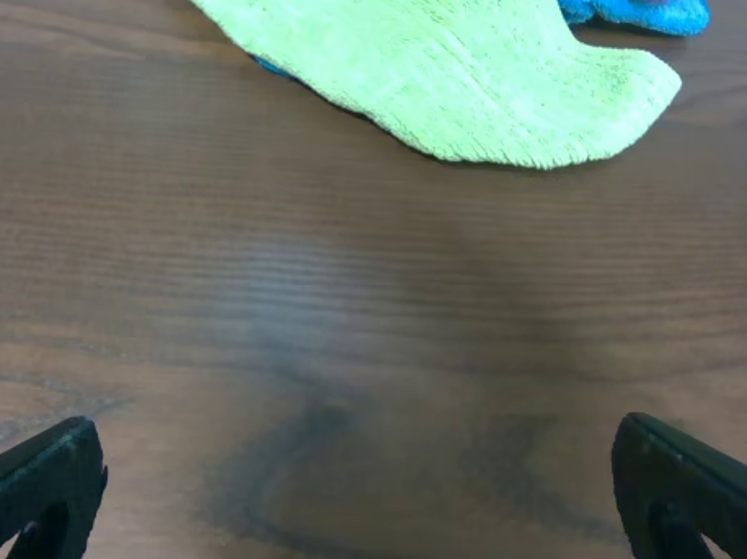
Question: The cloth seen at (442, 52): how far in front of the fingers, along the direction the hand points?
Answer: about 212 mm

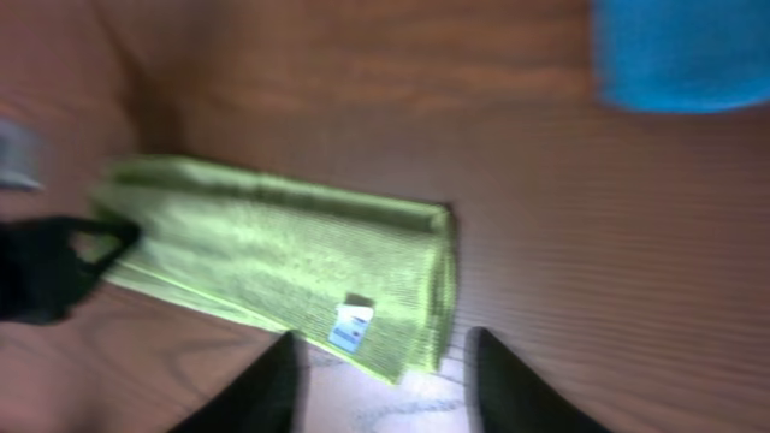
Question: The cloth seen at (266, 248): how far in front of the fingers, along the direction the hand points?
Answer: about 181 mm

